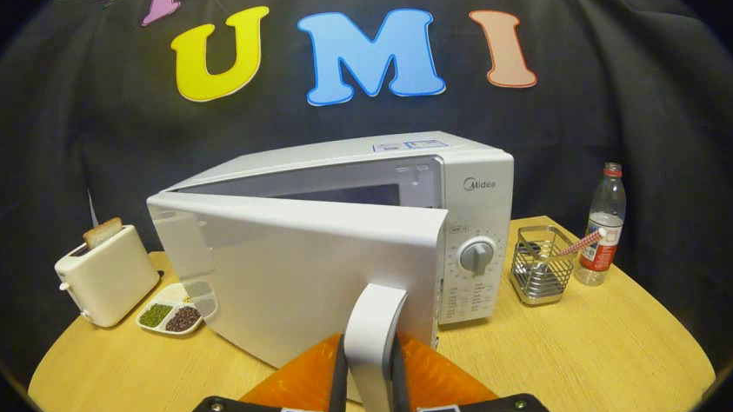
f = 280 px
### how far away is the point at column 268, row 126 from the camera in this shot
Relative to the camera, the point at column 268, row 126 sits at a depth of 66.2 cm.

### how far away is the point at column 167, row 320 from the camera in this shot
Relative to the camera, the point at column 167, row 320 sits at a depth of 36.3 cm.

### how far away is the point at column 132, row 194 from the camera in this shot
Relative to the camera, the point at column 132, row 194 sits at a depth of 65.3 cm.

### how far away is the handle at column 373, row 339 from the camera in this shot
Relative to the camera, the handle at column 373, row 339 sits at a depth of 11.0 cm.

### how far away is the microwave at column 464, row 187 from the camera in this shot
Relative to the camera, the microwave at column 464, row 187 sits at a depth of 24.4 cm.

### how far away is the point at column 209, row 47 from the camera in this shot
Relative to the camera, the point at column 209, row 47 sits at a depth of 57.5 cm.

